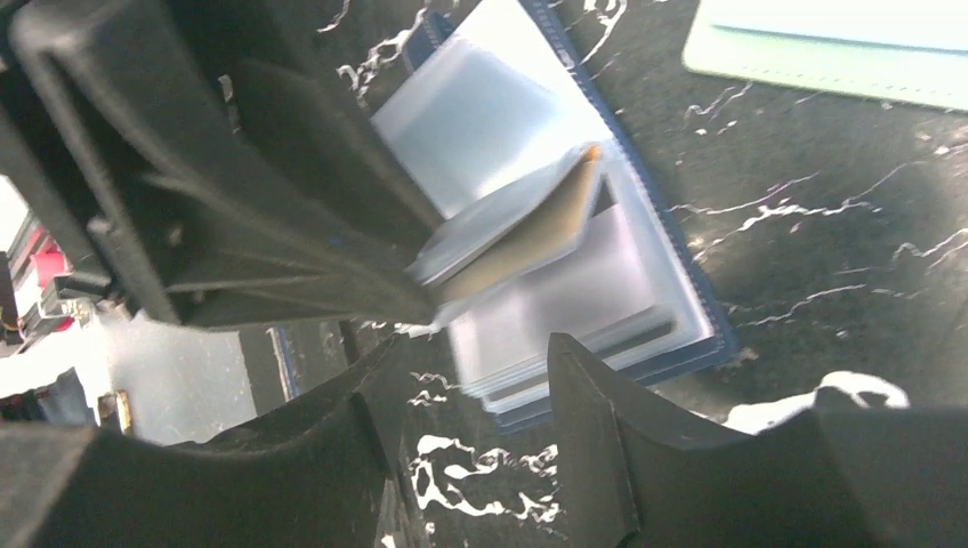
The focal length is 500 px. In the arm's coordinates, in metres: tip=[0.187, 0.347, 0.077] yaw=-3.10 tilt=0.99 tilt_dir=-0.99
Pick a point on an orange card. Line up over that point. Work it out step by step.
Orange card: at (538, 246)
Where the gripper would land: (532, 319)
Offset right in the image ≈ 0.020 m
Offset up in the image ≈ 0.027 m
Image right, in the arm's axes = (cos(yaw), sin(yaw)) = (cos(-3.10), sin(-3.10)) = (-0.999, -0.042)
Image up, in the arm's axes = (-sin(yaw), cos(yaw)) = (0.042, -0.999)
Move = offset right * image right + offset up * image up = 0.020 * (-0.999, -0.042) + 0.027 * (0.042, -0.999) = (-0.019, -0.028) m
New position = tip + move = (0.187, 0.347) + (-0.019, -0.028) = (0.168, 0.319) m
Length of the move = sqrt((-0.019)^2 + (-0.028)^2) = 0.034 m
Lined up already (within 0.02 m)? 0.034 >= 0.02, so no
